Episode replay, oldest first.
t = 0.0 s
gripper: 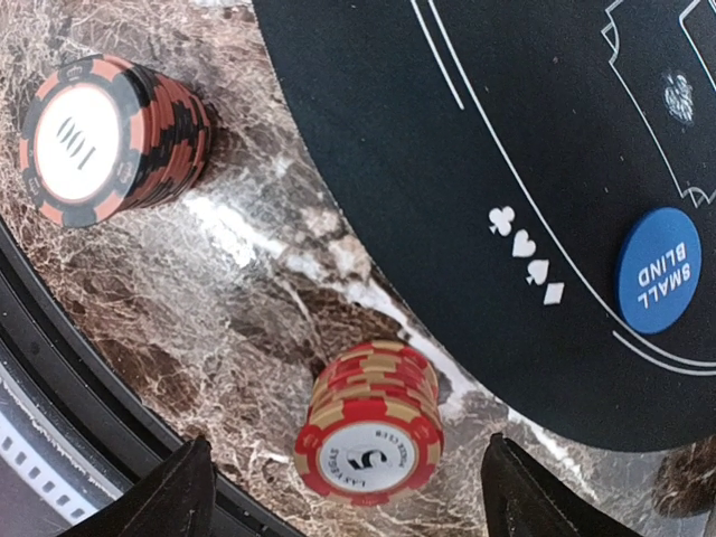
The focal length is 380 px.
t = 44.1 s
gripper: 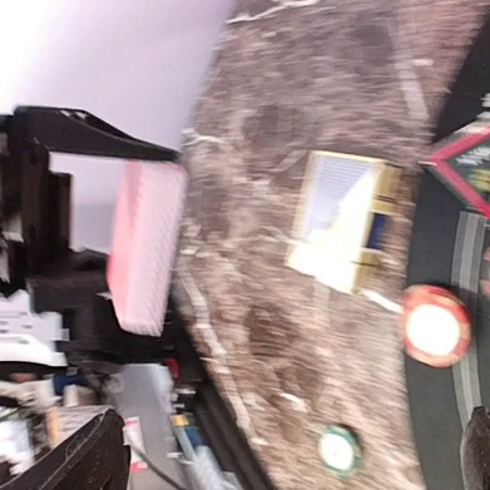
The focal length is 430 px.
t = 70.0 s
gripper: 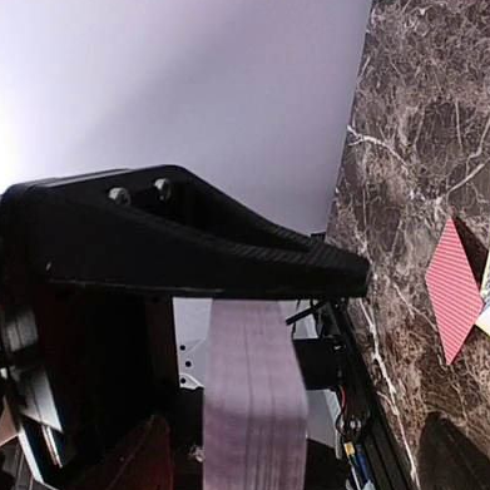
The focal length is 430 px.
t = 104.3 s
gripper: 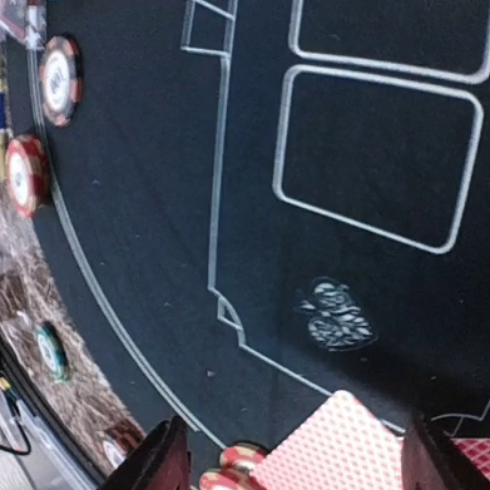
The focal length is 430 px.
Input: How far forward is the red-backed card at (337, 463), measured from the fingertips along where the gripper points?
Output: Around 11 mm to go.
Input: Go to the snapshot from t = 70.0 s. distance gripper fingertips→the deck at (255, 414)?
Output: Close to 46 mm.
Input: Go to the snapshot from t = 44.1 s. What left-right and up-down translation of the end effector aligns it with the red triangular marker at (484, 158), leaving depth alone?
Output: Adjust 105 mm to the right and 25 mm up.
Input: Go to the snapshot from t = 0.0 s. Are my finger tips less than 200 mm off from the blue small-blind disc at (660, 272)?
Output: Yes
